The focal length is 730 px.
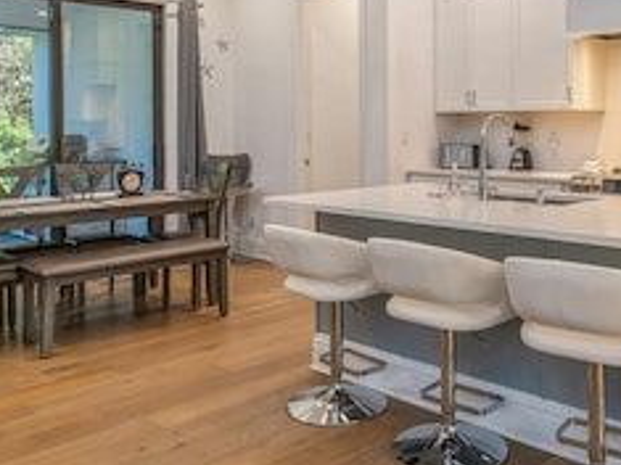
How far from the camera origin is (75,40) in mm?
6271

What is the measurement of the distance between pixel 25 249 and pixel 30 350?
2.89 feet

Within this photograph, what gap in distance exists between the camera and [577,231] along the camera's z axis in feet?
7.85

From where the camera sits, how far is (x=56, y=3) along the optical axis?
6.09 metres

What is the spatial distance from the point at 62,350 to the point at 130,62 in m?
3.11

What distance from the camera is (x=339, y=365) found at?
3.36 m

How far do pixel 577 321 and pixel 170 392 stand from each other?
7.03 ft

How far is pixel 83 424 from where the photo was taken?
11.2 ft

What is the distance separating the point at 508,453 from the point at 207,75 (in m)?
4.94

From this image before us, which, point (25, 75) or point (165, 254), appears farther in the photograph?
point (25, 75)

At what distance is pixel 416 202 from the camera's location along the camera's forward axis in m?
3.36

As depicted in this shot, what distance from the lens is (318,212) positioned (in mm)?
3772

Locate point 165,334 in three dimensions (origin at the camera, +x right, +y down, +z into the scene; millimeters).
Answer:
(-821, 555, 4671)

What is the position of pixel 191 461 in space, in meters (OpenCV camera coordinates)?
(-0.41, 0.81, 2.99)

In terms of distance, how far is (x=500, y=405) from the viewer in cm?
304

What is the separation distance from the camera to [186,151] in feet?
22.1

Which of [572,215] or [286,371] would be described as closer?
[572,215]

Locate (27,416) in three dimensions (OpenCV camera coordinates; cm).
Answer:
(-117, 74, 354)

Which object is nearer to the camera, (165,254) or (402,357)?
(402,357)

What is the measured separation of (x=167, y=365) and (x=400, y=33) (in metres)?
2.91

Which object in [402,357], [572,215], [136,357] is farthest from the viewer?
[136,357]

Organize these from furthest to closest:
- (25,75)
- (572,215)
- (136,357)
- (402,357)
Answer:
(25,75), (136,357), (402,357), (572,215)

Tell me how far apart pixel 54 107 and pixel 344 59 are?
8.70ft
